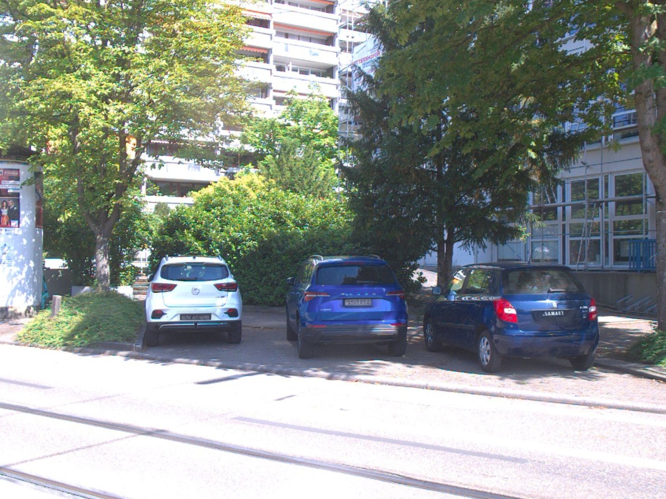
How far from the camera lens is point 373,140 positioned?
58.0ft

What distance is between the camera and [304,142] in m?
52.5

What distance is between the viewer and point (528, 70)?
44.9 feet

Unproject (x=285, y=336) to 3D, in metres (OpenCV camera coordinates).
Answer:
(-0.96, 1.68, 14.77)

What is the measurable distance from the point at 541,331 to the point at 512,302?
1.74ft

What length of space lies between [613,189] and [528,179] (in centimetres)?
745

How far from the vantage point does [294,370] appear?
417 inches

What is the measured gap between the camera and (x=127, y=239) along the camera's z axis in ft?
80.9

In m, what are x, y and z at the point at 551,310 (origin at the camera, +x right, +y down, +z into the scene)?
(2.96, 0.79, 9.84)

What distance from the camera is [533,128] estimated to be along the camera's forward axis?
55.5ft

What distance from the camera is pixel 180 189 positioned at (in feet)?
192

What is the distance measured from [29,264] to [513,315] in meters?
13.9

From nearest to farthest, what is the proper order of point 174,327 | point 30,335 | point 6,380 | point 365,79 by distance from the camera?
point 6,380 < point 174,327 < point 30,335 < point 365,79

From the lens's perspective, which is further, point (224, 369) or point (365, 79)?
point (365, 79)

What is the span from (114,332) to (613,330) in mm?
10259

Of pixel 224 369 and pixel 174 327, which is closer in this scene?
pixel 224 369

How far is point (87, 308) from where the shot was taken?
49.3 feet

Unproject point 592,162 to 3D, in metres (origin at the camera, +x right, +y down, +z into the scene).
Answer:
(8.44, -2.69, 23.53)

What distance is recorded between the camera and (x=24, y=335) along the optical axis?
14.6 m

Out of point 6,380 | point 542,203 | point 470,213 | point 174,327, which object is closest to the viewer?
point 6,380

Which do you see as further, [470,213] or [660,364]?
[470,213]

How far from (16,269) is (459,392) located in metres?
13.9

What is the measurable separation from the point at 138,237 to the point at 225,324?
13.0 m
